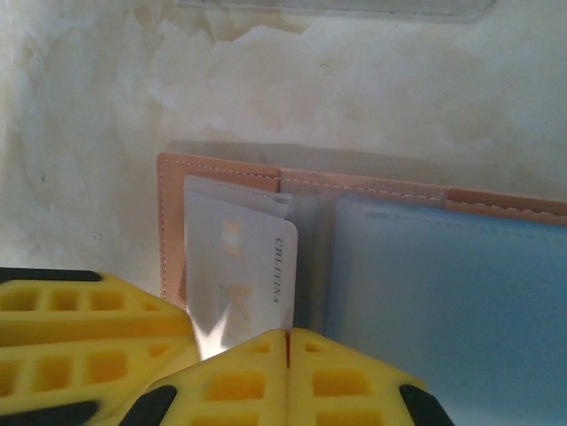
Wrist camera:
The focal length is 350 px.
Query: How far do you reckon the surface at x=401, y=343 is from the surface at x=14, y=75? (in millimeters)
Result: 241 millimeters
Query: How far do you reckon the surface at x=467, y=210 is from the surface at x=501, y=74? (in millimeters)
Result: 32 millimeters
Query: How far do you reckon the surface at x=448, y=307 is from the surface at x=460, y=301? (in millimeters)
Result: 3 millimeters
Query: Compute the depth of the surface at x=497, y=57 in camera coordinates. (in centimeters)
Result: 7.9 centimeters
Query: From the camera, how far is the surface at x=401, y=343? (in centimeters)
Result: 8.7 centimeters
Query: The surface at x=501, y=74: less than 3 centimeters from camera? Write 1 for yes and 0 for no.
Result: 0
